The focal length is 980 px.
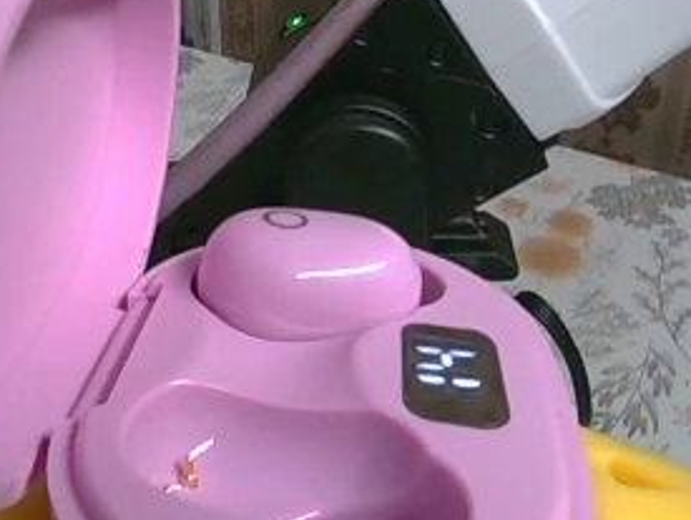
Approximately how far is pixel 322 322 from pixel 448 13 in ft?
0.467

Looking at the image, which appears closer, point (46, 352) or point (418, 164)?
point (46, 352)

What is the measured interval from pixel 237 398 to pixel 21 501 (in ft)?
0.058

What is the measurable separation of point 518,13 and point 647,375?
0.363m

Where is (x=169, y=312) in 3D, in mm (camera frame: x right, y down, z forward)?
(-16, 5, 89)

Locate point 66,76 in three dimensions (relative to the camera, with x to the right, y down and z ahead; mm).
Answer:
(-26, -17, 89)

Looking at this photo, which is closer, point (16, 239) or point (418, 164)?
point (16, 239)

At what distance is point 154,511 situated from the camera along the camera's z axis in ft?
0.211

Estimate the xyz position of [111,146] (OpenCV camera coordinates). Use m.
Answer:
(-0.024, -0.012, 0.100)

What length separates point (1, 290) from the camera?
7.8cm

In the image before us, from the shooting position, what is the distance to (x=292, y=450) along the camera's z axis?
7.7cm

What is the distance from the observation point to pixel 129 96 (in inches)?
3.94

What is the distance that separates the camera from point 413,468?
74 mm

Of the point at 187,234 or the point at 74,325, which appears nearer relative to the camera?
the point at 74,325

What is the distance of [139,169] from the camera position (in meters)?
0.102

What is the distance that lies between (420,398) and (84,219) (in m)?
0.039

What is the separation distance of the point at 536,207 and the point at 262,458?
1.972 feet

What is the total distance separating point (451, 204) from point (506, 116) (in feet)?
0.085

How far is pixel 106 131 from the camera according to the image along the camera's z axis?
0.099 metres

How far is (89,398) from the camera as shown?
0.078 m

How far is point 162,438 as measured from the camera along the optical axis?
7.5 centimetres

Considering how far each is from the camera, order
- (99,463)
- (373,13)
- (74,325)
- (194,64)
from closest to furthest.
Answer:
(99,463)
(74,325)
(373,13)
(194,64)

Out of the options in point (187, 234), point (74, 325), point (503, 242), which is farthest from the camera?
point (503, 242)
